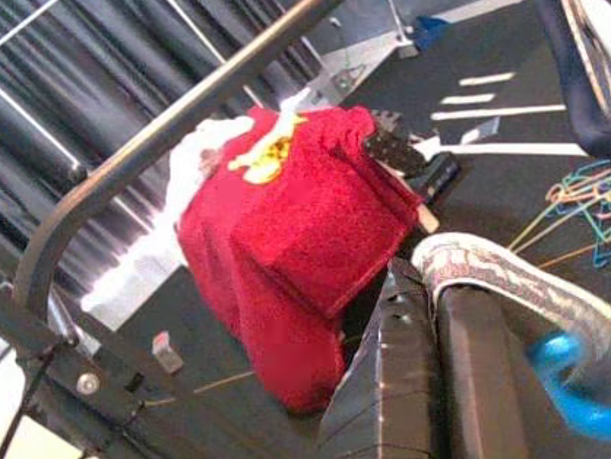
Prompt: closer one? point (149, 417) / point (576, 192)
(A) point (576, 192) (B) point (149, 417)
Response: (B)

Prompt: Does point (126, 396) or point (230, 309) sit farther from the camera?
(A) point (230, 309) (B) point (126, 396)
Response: (A)

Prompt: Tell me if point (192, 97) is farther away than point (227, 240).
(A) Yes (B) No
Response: (B)

